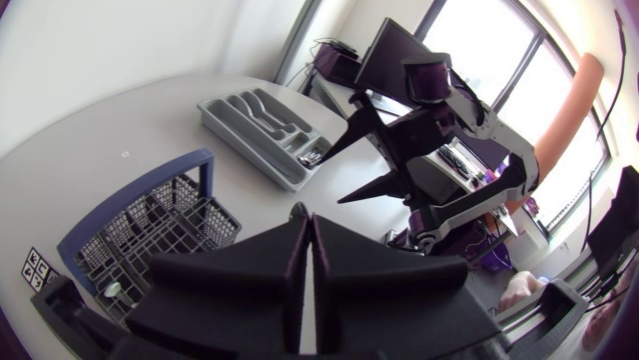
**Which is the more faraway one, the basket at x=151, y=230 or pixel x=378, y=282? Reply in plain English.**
The farther one is the basket at x=151, y=230.

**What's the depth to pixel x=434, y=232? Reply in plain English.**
0.418 m.

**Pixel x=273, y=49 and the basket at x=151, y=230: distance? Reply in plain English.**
Best guess: 1.256 m.

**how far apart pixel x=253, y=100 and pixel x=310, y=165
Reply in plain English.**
Estimated: 0.294 m.

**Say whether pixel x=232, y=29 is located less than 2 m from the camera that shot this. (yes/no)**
yes

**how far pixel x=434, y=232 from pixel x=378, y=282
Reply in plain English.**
Best guess: 0.472 m.

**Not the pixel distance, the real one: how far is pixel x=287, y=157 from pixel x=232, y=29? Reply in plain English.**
Roughly 0.672 m.

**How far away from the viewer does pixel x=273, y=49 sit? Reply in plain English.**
The camera is 1.220 m from pixel x=273, y=49.

